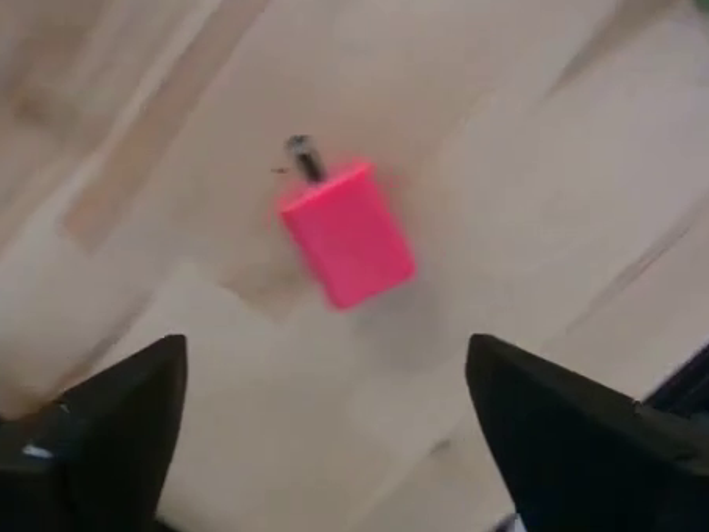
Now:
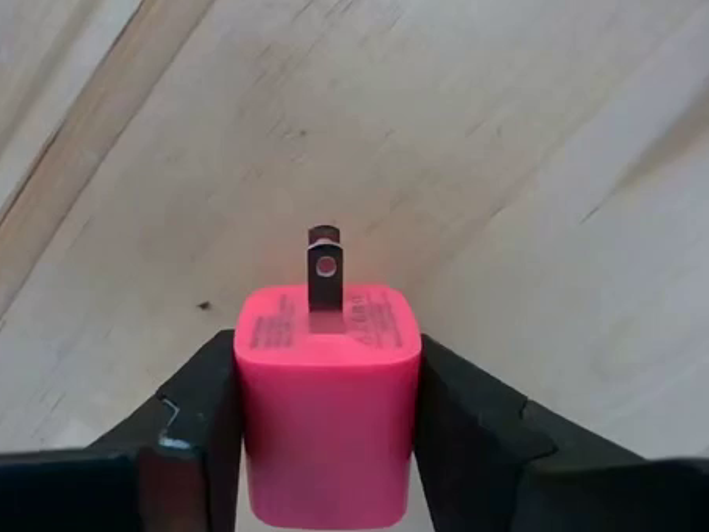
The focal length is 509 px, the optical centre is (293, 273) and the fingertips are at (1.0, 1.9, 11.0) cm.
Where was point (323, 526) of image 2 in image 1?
[371, 289]
